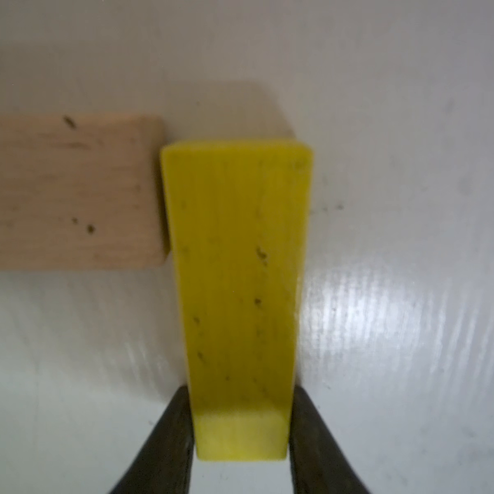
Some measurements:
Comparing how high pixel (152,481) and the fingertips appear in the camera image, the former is lower.
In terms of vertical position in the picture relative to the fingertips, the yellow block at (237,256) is further up.
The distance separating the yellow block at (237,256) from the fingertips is 5.9 cm.
